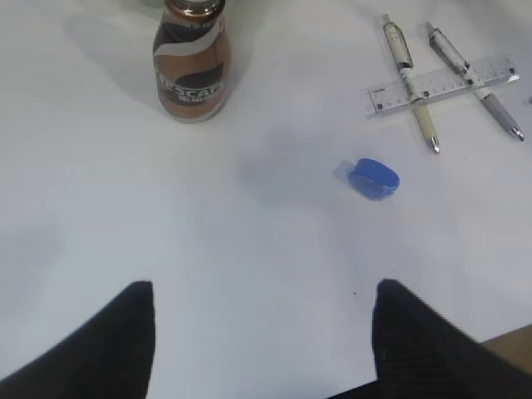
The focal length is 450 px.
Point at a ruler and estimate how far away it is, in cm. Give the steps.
Pixel: (440, 85)
Endpoints: (436, 71), (444, 99)
Span in the image = sqrt((444 - 436)**2 + (99 - 71)**2) = 29 px
Physical span ~ 3.0 cm
Depth = focal length * physical span / span in the image = 450 * 3.0 / 29 = 46.6 cm
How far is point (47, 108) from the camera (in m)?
0.385
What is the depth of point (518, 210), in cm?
42.7
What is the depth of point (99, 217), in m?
0.368
